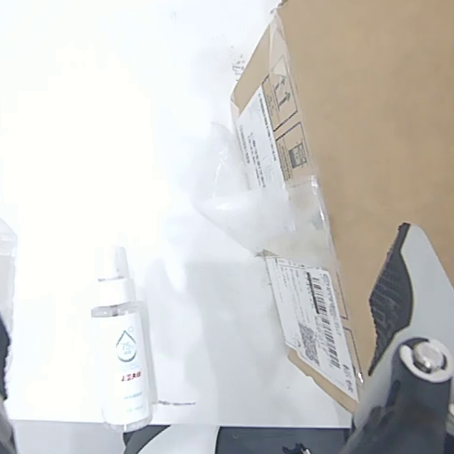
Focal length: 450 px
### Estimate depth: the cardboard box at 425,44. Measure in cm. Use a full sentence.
The estimated depth of the cardboard box at 425,44 from the camera is 18 cm.

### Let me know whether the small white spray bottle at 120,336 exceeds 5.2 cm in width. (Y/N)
N.

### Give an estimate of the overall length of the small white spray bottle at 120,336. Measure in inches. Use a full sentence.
Based on the photo, the length of the small white spray bottle at 120,336 is estimated at 6 in.

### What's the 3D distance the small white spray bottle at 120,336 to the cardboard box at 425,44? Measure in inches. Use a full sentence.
The estimated distance from the cardboard box at 425,44 to the small white spray bottle at 120,336 is 11 in.

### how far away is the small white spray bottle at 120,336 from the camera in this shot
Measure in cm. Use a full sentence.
The camera sees the small white spray bottle at 120,336 at a depth of 34 cm.

